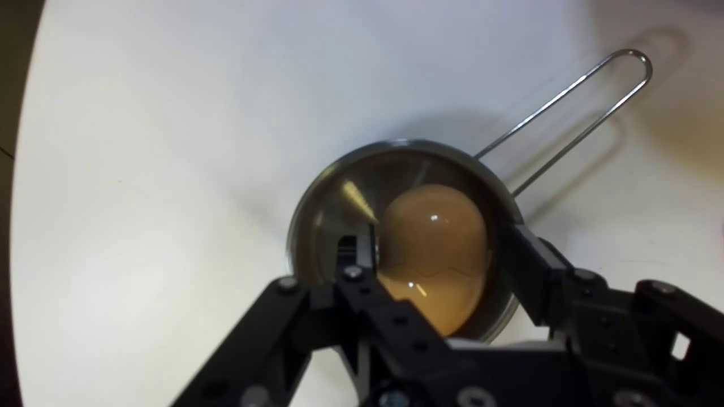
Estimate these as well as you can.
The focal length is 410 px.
Looking at point [136, 190] and point [499, 320], what sits nearer the lens is point [499, 320].
Of point [480, 229] and point [392, 320], the camera is farther from point [480, 229].
The extra depth of point [224, 38] over point [334, 301] is 79 mm.
